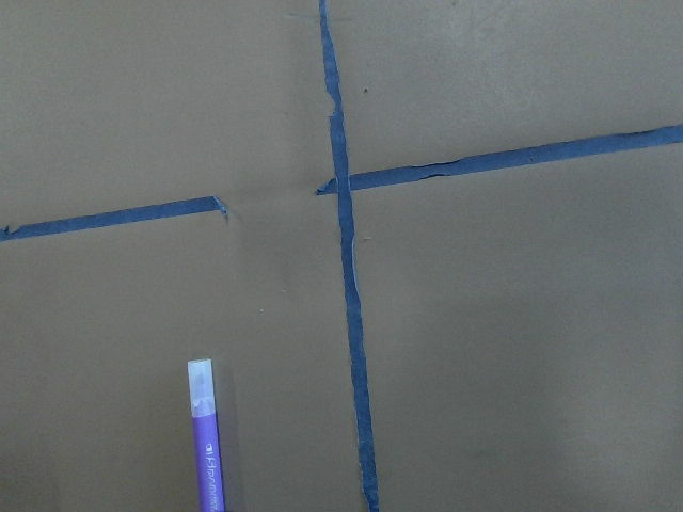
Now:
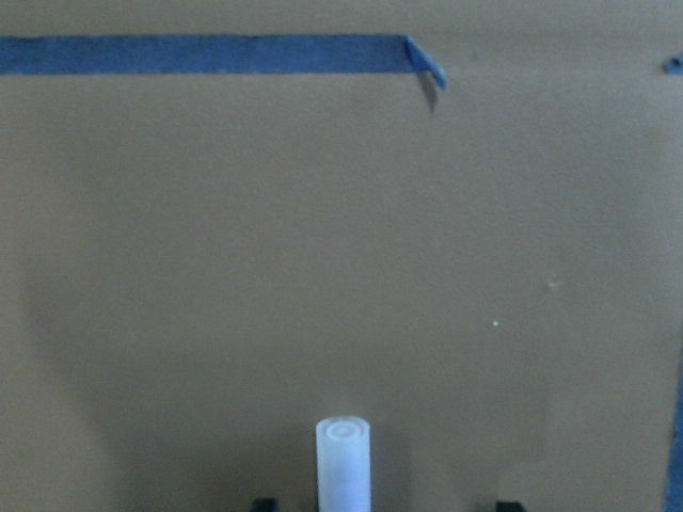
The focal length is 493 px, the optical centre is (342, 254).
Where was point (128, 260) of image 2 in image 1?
[121, 295]
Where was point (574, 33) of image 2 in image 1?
[277, 186]
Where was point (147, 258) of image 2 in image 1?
[127, 293]
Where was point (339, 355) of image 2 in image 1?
[200, 329]
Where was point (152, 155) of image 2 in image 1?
[128, 252]
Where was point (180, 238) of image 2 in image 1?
[139, 284]
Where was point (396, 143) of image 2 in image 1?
[215, 237]
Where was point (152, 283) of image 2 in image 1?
[129, 303]
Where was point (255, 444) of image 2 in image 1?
[169, 373]
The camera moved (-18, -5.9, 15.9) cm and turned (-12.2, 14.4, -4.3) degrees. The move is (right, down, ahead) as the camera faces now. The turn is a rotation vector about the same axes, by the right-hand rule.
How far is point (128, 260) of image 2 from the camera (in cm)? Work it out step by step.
Same point in image 1: (121, 295)
Lens distortion: small
Corrected for the turn = (121, 295) rotated by (12.2, -14.4, 4.3) degrees = (-53, 162)
Disparity in x = -53 - 128 = -181 px
Pixels from centre = -53 - 342 = -395 px
Depth = (focal length * move right - pixels from centre * move ahead) / disparity = (493 * (-18) - (-395) * 15.9) / (-181) = (-8874 - (-6280.5)) / (-181) = -2593.5 / (-181) = 14.3 cm
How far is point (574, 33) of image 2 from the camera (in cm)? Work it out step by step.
Same point in image 1: (277, 186)
Lens distortion: small
Corrected for the turn = (277, 186) rotated by (12.2, -14.4, 4.3) degrees = (146, 54)
Disparity in x = 146 - 574 = -428 px
Pixels from centre = 146 - 342 = -196 px
Depth = (focal length * move right - pixels from centre * move ahead) / disparity = (493 * (-18) - (-196) * 15.9) / (-428) = (-8874 - (-3116.4)) / (-428) = -5757.6 / (-428) = 13.5 cm
